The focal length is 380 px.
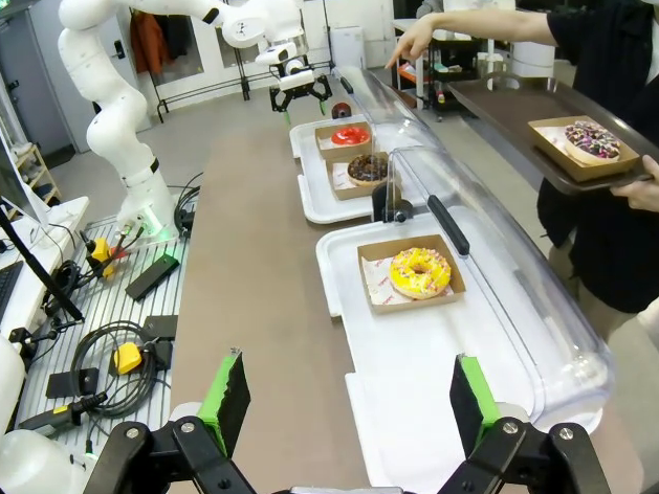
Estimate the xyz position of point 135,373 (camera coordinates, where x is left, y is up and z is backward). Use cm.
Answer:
(40.0, -25.7, -68.2)

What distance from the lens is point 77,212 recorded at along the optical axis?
1087 millimetres

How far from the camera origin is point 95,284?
2.987ft

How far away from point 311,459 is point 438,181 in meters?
0.384

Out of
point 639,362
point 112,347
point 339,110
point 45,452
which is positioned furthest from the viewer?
point 639,362

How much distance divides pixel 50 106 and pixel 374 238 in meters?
4.562

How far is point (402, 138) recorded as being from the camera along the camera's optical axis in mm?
596

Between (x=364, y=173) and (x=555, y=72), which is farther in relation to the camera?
(x=555, y=72)

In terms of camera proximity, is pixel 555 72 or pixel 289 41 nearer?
pixel 289 41

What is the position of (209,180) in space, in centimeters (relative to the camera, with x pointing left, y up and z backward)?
(30.6, 17.0, -92.5)

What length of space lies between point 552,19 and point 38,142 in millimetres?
5057

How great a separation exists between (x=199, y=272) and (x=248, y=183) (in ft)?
0.954

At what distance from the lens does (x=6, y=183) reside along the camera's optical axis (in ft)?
2.552

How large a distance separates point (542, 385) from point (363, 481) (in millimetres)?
242

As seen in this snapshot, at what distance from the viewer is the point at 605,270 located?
1.860 ft

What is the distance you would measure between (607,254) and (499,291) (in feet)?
1.344

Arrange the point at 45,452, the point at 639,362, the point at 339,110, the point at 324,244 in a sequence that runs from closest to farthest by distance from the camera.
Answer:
the point at 45,452 → the point at 324,244 → the point at 339,110 → the point at 639,362

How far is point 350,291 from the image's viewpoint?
0.586 metres

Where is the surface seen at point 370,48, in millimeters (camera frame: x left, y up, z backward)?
(-472, 2313, -3996)

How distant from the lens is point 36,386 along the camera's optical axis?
66.3 centimetres

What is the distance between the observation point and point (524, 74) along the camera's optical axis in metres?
2.727

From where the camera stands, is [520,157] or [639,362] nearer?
[639,362]

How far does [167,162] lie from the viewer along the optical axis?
302.7 cm
